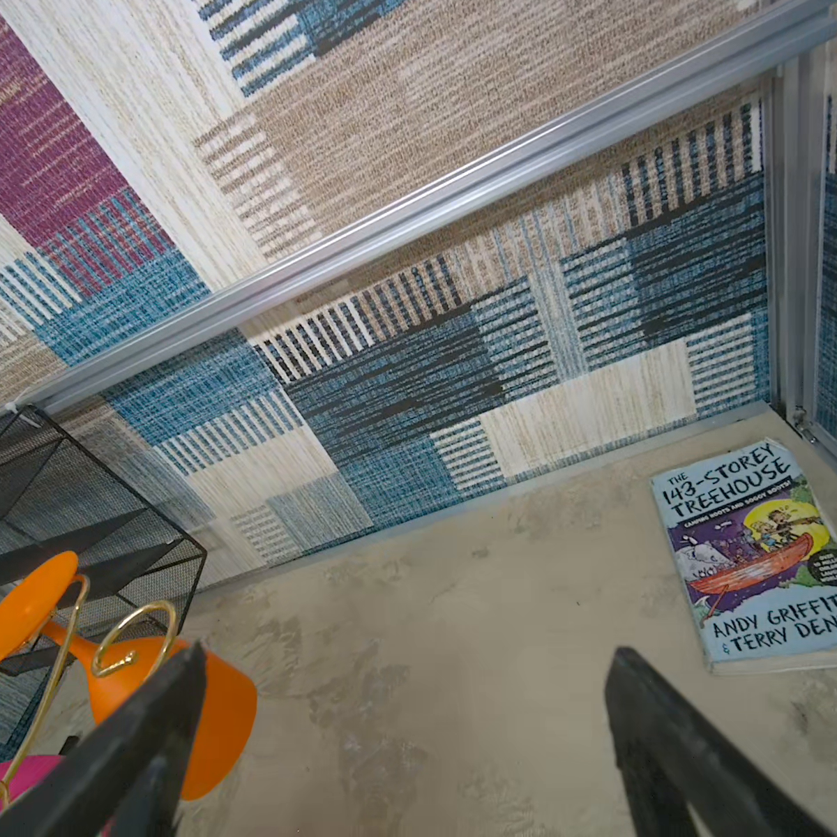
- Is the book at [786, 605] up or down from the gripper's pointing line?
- In the end effector's frame, pointing straight at the book at [786, 605] requires the gripper to move down.
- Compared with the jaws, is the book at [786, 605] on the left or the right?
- Relative to the end effector, the book falls on the right.
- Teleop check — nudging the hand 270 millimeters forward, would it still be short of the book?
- No.
